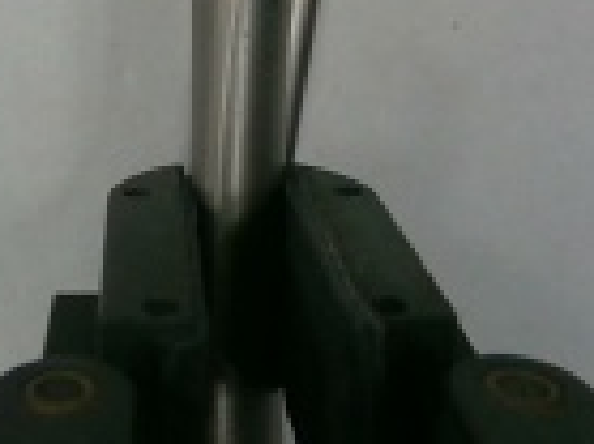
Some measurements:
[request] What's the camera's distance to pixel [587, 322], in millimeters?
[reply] approx. 127 mm
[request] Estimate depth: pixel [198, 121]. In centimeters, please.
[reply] approx. 9.9 cm
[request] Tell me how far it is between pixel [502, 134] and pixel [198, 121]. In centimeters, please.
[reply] approx. 4.4 cm
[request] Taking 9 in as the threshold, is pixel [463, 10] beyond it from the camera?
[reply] no
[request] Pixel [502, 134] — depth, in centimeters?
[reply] approx. 12.3 cm
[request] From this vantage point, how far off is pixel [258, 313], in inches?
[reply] approx. 3.8 in
